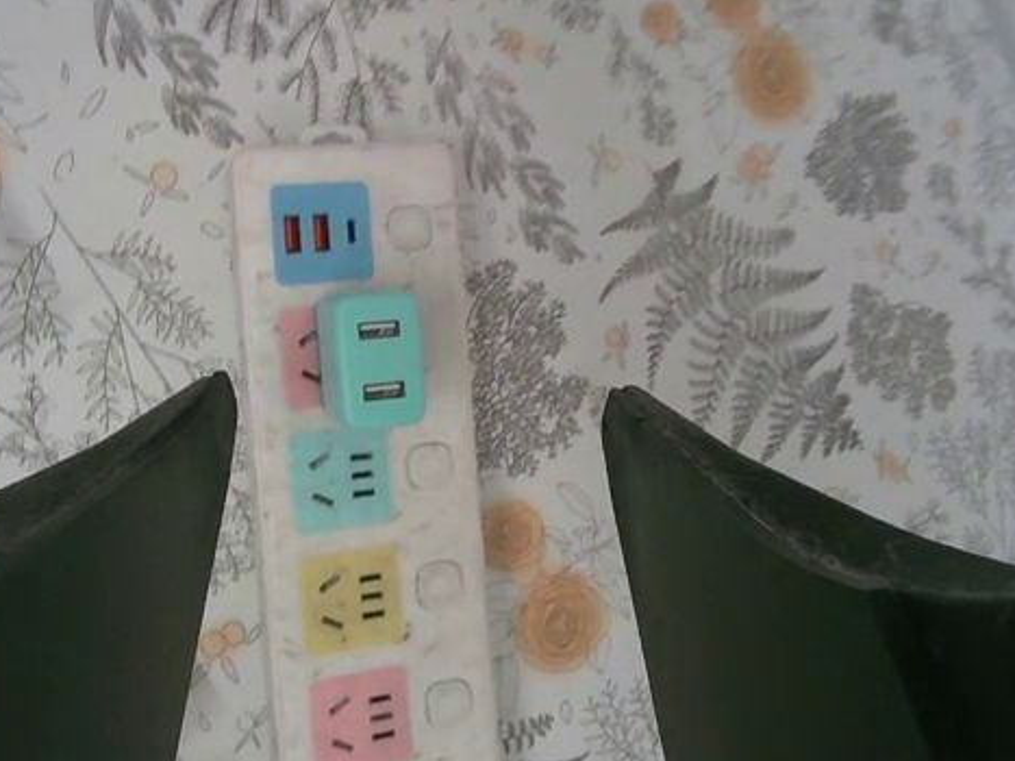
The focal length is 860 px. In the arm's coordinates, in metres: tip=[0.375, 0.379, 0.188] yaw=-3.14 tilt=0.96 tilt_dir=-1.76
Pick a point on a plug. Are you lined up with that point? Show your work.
Plug: pixel (372, 357)
Spot straight below the gripper: (323, 377)
Gap right in the picture ~ 0.012 m
Gap up in the picture ~ 0.007 m
Picture right, in the arm's axes = (cos(yaw), sin(yaw)) = (cos(-3.14), sin(-3.14)) = (-1.000, -0.002)
Picture up, in the arm's axes = (-sin(yaw), cos(yaw)) = (0.002, -1.000)
Move = gap right * picture right + gap up * picture up = 0.012 * (-1.000, -0.002) + 0.007 * (0.002, -1.000) = (-0.012, -0.007) m
Target = tip + move = (0.375, 0.379) + (-0.012, -0.007) = (0.363, 0.372) m
Distance to move = sqrt((-0.012)**2 + (-0.007)**2) = 0.014 m
Lined up (within 0.02 m)? 0.014 < 0.02, so yes
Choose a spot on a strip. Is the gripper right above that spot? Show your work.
Strip: pixel (435, 642)
Spot straight below the gripper: (323, 377)
Gap right in the picture ~ 0.045 m
Gap up in the picture ~ -0.094 m
Picture right, in the arm's axes = (cos(yaw), sin(yaw)) = (cos(-3.14), sin(-3.14)) = (-1.000, -0.002)
Picture up, in the arm's axes = (-sin(yaw), cos(yaw)) = (0.002, -1.000)
Move = gap right * picture right + gap up * picture up = 0.045 * (-1.000, -0.002) + (-0.094) * (0.002, -1.000) = (-0.045, 0.094) m
Target = tip + move = (0.375, 0.379) + (-0.045, 0.094) = (0.330, 0.473) m
Distance to move = sqrt((-0.045)**2 + 0.094**2) = 0.104 m
Lined up (within 0.02 m)? 0.104 >= 0.02, so no
